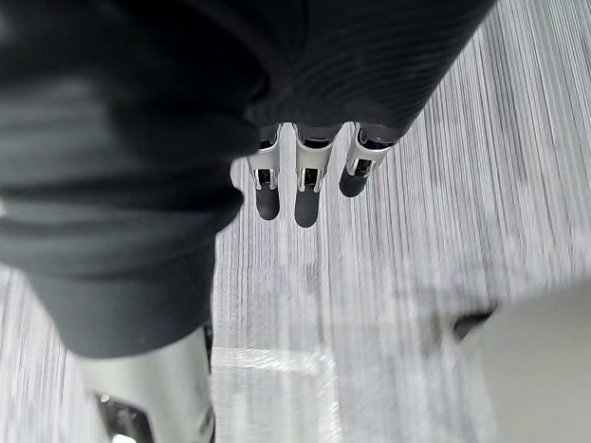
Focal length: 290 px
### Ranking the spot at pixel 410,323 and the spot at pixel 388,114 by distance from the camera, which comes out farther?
the spot at pixel 410,323

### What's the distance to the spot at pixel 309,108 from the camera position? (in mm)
74 mm

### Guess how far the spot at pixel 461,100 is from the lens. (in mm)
549 mm

